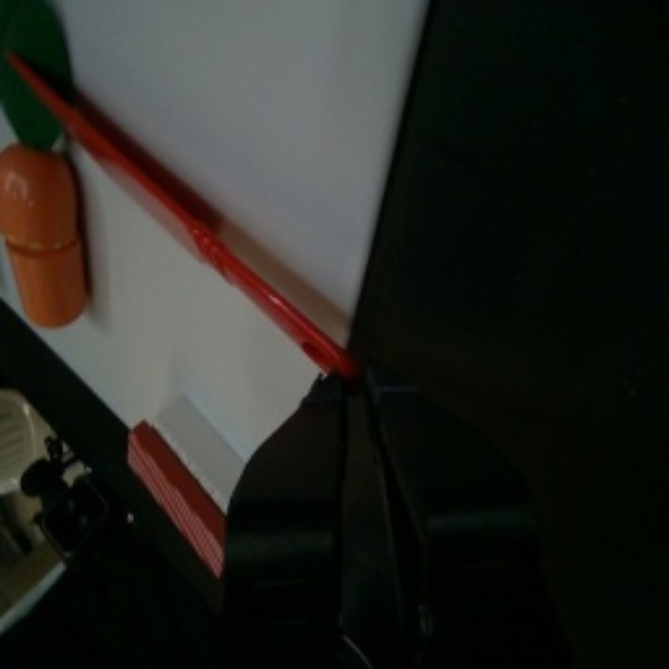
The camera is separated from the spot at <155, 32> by 161 millimeters.
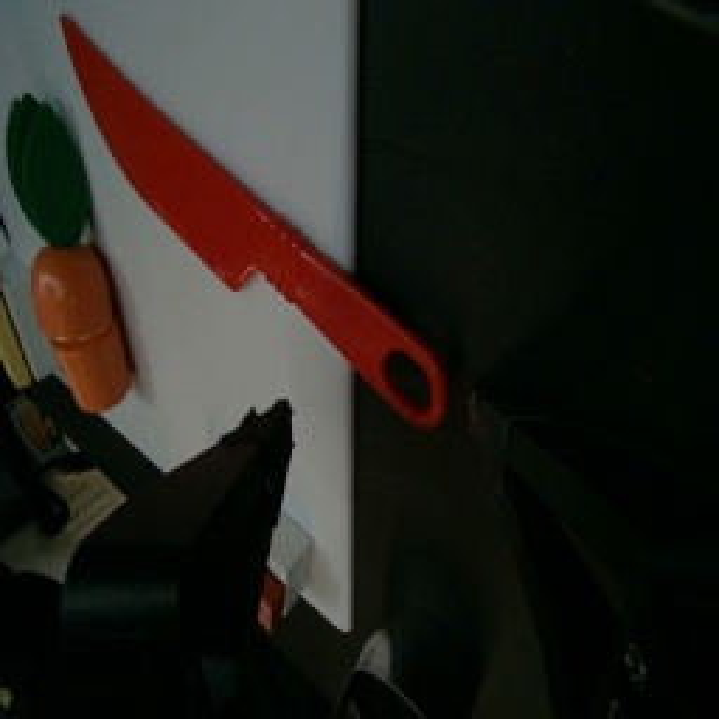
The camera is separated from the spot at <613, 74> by 83 millimeters.
